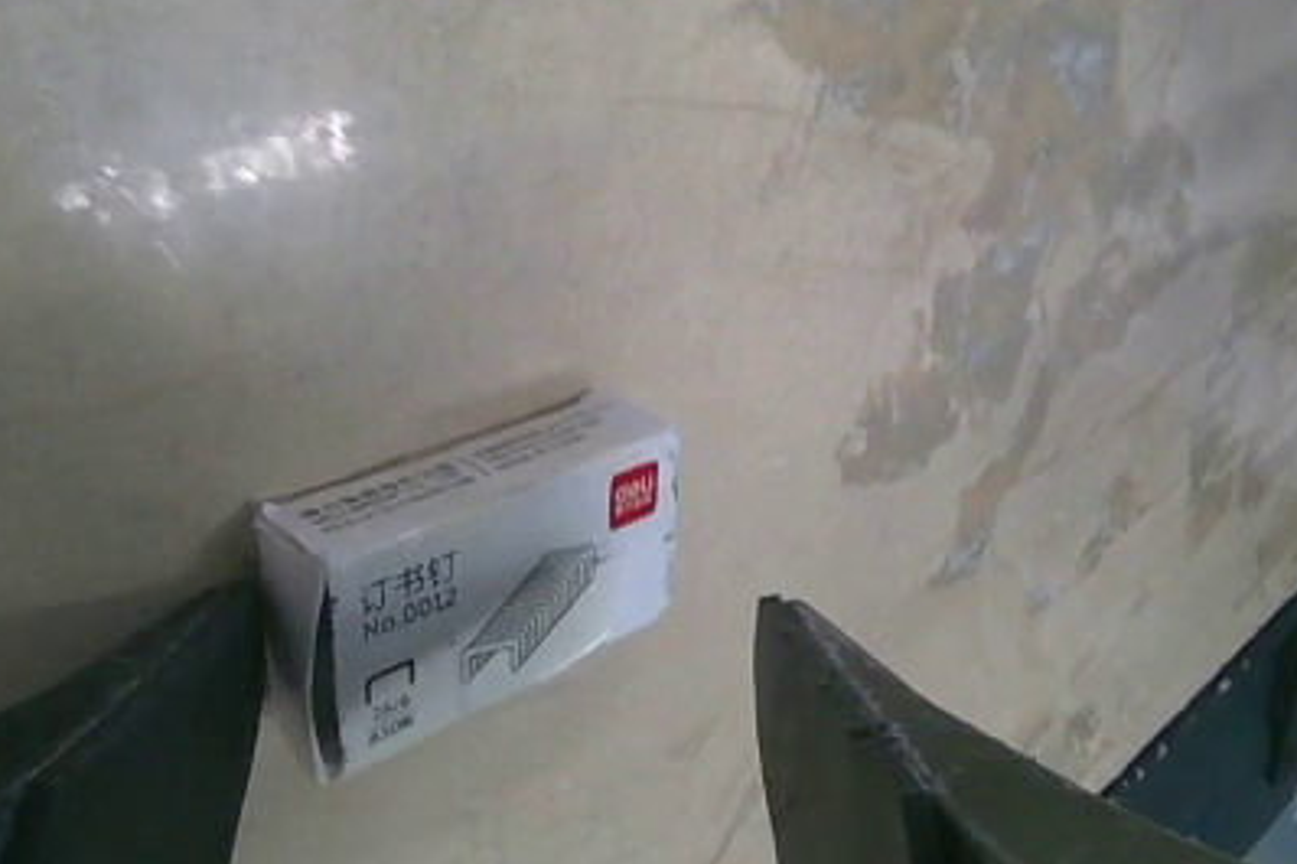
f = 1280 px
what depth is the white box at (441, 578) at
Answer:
15 centimetres
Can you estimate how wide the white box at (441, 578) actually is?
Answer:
3 centimetres
